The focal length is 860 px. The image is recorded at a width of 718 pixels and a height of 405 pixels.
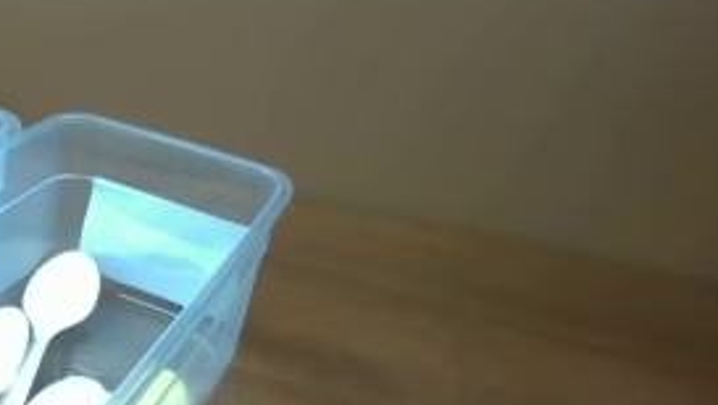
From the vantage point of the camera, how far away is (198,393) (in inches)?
14.91

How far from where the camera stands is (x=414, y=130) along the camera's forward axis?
613 mm

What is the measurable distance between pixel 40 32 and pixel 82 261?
22.2cm

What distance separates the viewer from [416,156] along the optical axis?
2.042ft

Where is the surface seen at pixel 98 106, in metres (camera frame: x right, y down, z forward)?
(-0.191, -0.071, 0.607)

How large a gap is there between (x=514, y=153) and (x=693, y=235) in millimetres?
134

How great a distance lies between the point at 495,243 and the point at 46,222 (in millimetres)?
332

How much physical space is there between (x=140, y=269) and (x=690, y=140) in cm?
37.3

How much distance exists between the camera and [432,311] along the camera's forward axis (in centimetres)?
53.6

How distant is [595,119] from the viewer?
608 mm

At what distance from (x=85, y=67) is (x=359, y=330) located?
27.6 cm

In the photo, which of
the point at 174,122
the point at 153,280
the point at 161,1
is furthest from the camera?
the point at 174,122

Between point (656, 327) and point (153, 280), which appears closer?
point (153, 280)

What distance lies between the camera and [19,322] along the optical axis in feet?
1.284

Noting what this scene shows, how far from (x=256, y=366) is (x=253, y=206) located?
8.3 centimetres

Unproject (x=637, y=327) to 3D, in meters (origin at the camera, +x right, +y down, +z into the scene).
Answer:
(0.167, 0.077, 0.583)

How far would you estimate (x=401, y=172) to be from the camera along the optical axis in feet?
2.059

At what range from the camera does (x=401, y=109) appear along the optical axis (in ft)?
1.989

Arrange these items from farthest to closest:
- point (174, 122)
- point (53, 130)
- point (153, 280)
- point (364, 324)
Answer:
point (174, 122) → point (364, 324) → point (153, 280) → point (53, 130)

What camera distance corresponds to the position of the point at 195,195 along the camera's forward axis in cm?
42.7

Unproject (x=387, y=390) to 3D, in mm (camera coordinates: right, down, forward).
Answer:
(13, 95, 451)

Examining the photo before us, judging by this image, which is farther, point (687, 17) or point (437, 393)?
point (687, 17)

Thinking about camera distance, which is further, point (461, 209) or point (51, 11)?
point (461, 209)
